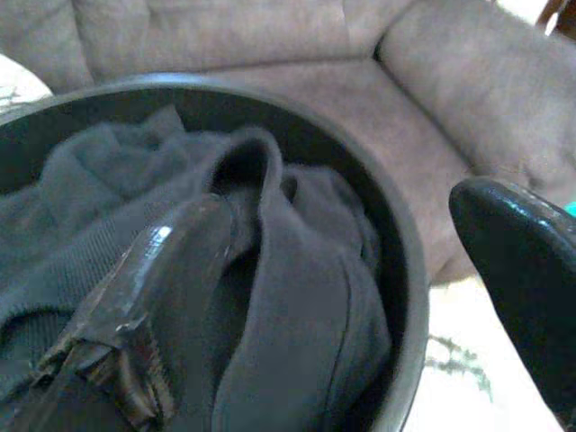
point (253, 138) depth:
16 cm
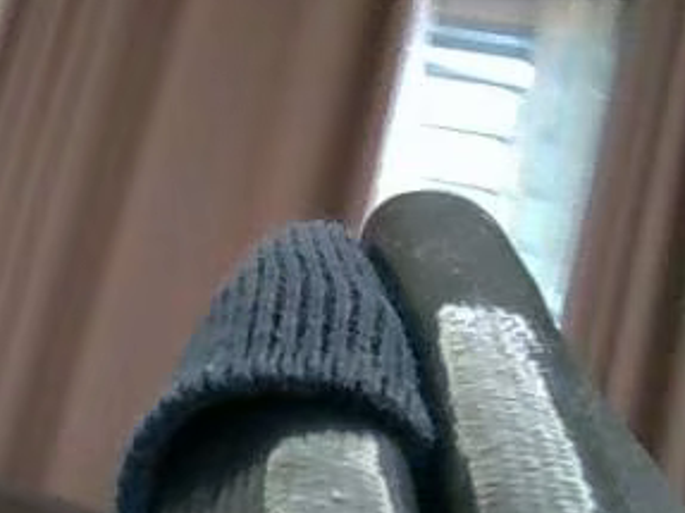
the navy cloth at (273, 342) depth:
7 cm
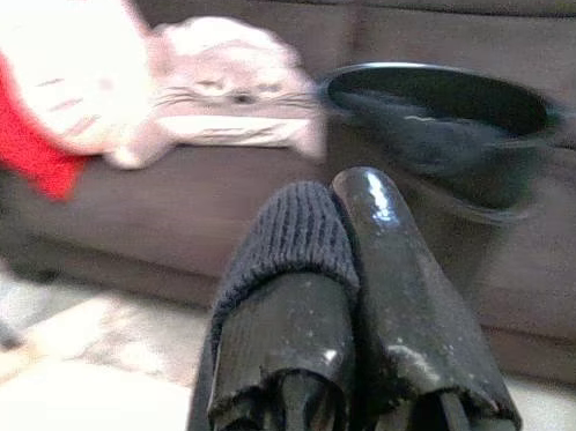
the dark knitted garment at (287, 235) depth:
6 cm
